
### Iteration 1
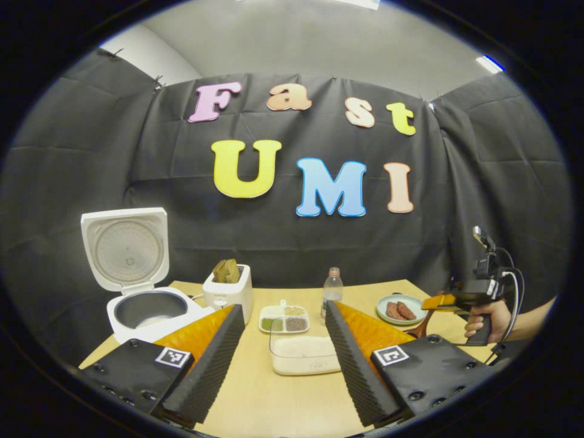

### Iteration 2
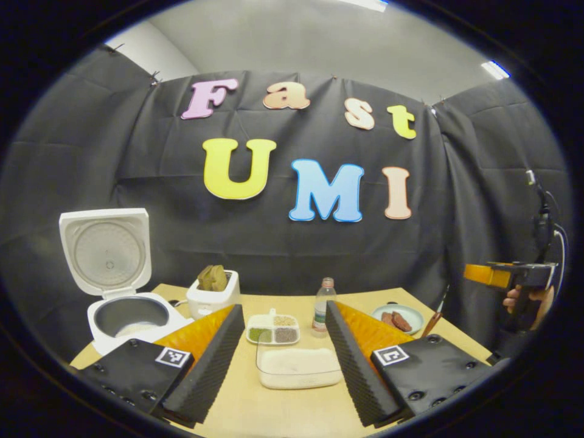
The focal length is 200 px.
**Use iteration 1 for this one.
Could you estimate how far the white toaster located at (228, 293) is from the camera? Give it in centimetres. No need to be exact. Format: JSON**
{"value_cm": 53}

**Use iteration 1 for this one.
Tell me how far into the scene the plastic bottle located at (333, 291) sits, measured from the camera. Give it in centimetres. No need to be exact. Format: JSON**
{"value_cm": 57}

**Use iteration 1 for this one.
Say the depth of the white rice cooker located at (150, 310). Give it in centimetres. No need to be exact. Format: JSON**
{"value_cm": 41}

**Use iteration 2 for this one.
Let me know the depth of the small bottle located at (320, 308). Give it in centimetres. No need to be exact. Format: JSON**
{"value_cm": 53}

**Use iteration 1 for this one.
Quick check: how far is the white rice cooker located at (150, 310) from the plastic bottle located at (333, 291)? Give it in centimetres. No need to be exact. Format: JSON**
{"value_cm": 59}

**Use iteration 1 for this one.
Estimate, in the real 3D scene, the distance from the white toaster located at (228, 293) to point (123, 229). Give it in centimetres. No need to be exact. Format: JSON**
{"value_cm": 38}

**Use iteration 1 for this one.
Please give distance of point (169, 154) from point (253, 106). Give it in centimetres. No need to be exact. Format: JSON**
{"value_cm": 56}

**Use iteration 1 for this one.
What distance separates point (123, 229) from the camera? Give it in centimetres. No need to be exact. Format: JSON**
{"value_cm": 36}

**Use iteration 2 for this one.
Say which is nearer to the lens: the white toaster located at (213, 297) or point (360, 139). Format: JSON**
{"value": "white toaster located at (213, 297)"}

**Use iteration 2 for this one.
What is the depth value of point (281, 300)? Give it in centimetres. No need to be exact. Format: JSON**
{"value_cm": 79}

